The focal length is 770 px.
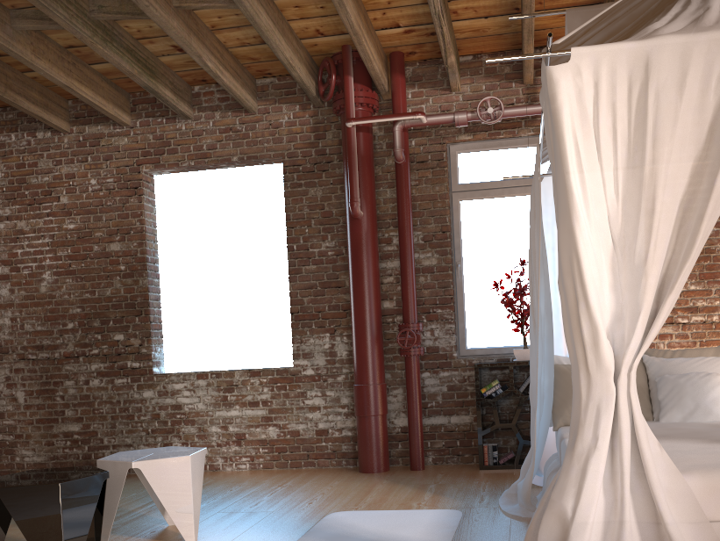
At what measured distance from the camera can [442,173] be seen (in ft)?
21.4

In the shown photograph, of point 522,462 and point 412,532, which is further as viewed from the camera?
point 522,462

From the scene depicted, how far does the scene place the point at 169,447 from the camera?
4702 millimetres

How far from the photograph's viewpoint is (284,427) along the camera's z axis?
6637mm

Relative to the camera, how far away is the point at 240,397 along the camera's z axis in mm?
6741

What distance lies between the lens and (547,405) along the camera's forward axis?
4509 millimetres

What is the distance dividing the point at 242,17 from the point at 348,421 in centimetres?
324

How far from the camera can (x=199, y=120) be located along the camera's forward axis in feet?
23.0

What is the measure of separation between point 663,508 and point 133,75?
497 cm

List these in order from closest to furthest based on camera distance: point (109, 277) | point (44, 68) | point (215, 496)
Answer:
1. point (215, 496)
2. point (44, 68)
3. point (109, 277)

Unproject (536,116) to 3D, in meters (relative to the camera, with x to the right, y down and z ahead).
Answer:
(1.43, -1.25, 6.40)

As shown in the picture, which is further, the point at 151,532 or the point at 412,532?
the point at 151,532

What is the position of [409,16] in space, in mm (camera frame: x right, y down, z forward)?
(356, -1836, 5853)

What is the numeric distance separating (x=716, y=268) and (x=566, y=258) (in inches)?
147

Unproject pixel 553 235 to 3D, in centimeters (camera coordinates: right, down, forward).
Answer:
(127, -23, 507)

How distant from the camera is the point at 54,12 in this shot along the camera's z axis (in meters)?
5.10

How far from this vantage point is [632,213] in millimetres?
2841

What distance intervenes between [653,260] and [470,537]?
1917 millimetres

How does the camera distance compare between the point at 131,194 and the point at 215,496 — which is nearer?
the point at 215,496

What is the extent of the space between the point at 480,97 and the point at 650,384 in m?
2.94

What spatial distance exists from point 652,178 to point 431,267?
3.74m

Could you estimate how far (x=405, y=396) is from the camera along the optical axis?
644 centimetres

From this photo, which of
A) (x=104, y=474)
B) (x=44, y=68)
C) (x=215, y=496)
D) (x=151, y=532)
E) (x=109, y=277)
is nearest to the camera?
(x=104, y=474)
